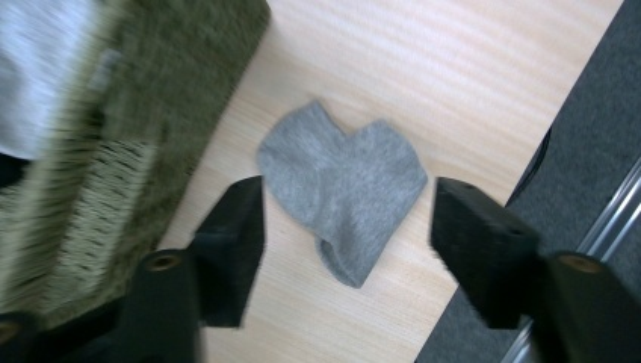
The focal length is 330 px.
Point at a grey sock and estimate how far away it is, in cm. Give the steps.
Pixel: (343, 185)
Edge pixels: (296, 110), (391, 234)
Apparent span = sqrt((391 - 296)^2 + (234 - 110)^2) = 156 px
Actual span ≈ 9.9 cm
Distance = focal length * actual span / apparent span = 330 * 9.9 / 156 = 20.9 cm
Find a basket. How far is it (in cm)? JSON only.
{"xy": [182, 83], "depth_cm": 13.8}
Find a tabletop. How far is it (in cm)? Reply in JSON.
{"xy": [455, 91], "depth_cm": 20.5}
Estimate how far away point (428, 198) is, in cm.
21.5
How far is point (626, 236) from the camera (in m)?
0.896
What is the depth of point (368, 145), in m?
0.201
